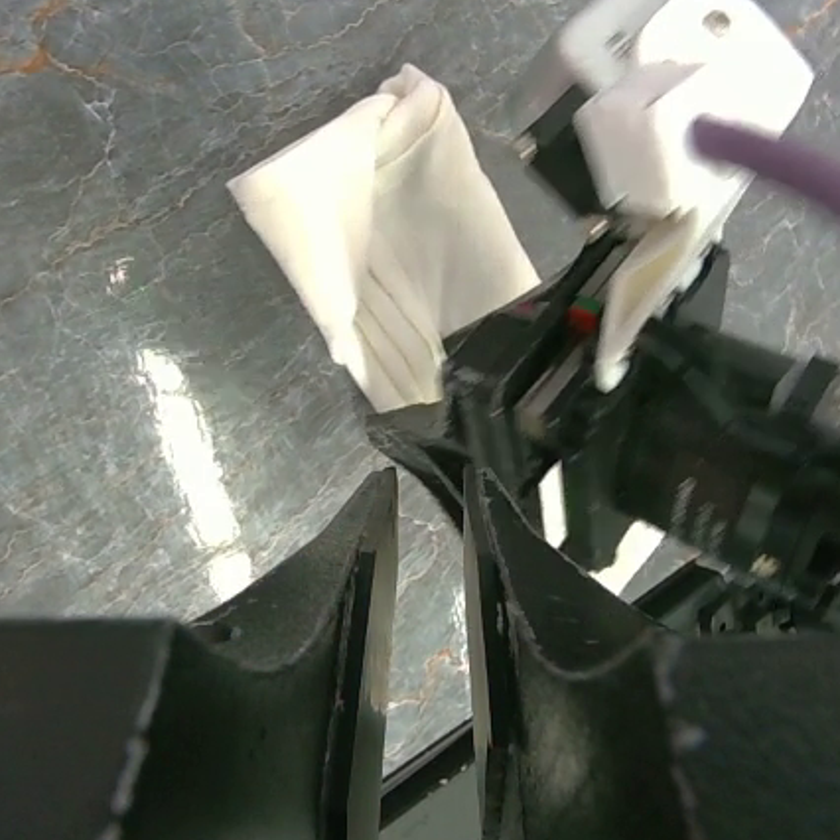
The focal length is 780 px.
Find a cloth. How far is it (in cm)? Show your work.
Pixel: (379, 215)
Endpoints: (328, 125), (454, 328)
Span in the image = √((454 - 328)² + (328 - 125)²) = 239 px
Actual span ≈ 9.2 cm
Depth = focal length · actual span / span in the image = 780 · 9.2 / 239 = 30.0 cm
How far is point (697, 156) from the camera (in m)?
0.136
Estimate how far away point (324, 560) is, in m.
0.100
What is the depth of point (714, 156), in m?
0.134
